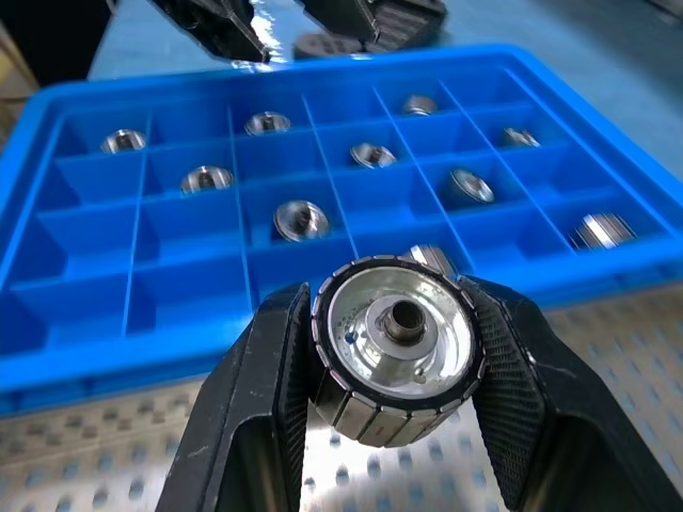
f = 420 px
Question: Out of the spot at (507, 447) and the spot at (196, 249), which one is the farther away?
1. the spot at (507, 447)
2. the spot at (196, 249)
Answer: 2. the spot at (196, 249)

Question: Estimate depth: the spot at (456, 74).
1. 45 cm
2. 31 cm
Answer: 2. 31 cm

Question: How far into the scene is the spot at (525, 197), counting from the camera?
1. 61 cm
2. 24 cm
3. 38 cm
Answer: 2. 24 cm

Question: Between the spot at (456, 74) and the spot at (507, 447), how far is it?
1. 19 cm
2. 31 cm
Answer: 2. 31 cm

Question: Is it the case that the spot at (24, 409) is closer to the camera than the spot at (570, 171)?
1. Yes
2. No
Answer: 1. Yes

